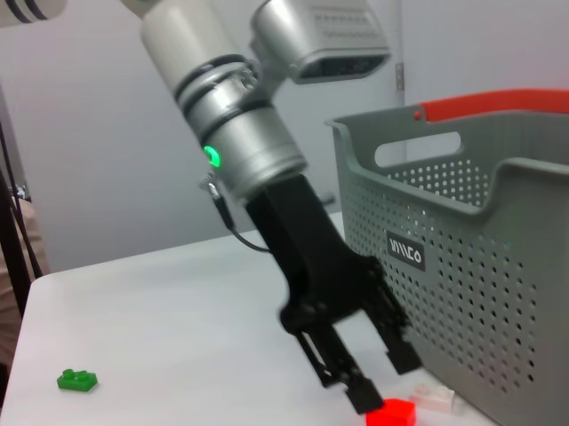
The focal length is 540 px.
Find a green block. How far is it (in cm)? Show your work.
Location: (77, 381)
Edge pixels: (57, 379), (97, 382)
Apparent span = √((97 − 57)² + (382 − 379)²) = 40 px
Actual span ≈ 3.6 cm
Depth = focal length × actual span ÷ apparent span = 540 × 3.6 ÷ 40 = 48.6 cm
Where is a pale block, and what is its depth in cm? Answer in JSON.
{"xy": [433, 399], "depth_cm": 42.2}
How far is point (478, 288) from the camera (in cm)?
36.1
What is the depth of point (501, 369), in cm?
35.9
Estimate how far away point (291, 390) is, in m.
0.453
